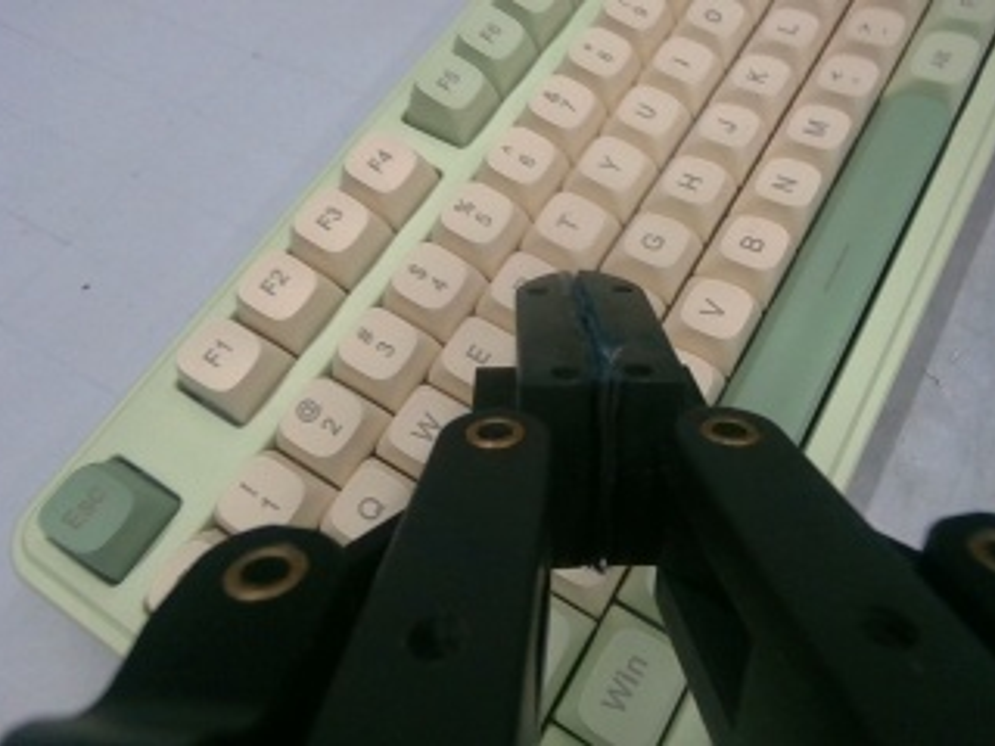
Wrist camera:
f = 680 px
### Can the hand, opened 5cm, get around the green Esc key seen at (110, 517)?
yes

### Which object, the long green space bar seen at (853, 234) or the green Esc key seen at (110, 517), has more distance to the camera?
the long green space bar

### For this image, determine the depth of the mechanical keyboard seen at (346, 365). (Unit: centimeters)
13.8cm

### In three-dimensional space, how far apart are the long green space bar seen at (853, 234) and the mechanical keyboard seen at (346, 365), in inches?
4.4in

